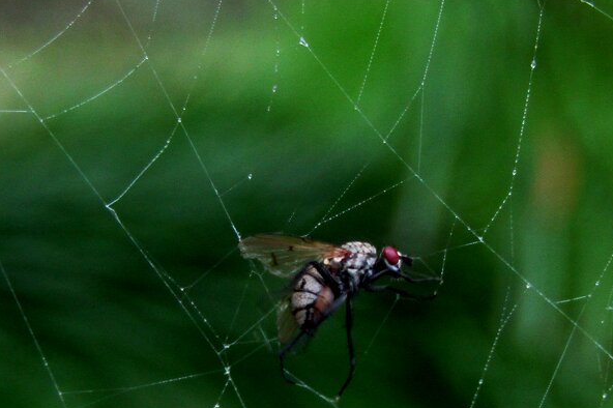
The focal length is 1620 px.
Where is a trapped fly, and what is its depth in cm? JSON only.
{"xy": [324, 283], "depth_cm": 9.3}
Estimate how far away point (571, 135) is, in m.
0.078
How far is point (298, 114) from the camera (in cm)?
7.4
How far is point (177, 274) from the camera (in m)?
0.070
